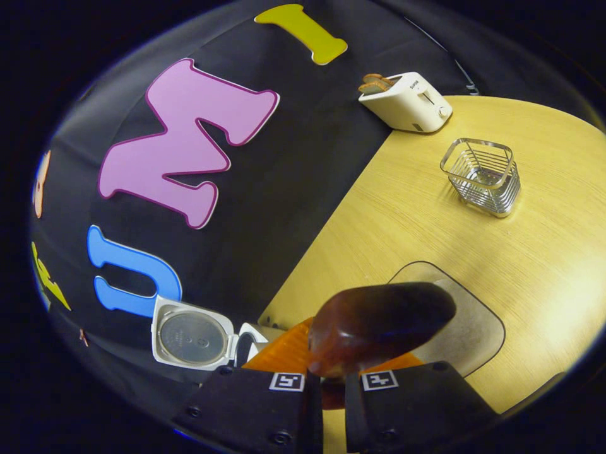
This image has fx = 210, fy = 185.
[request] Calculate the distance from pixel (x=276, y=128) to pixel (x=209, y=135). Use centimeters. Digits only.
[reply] 14.6
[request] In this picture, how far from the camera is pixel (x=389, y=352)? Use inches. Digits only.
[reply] 2.0
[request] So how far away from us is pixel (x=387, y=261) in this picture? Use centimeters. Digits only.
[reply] 38.2
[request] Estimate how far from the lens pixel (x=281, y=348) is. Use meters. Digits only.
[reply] 0.088
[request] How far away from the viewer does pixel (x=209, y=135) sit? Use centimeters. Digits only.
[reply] 33.4
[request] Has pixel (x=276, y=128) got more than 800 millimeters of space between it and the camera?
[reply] No.
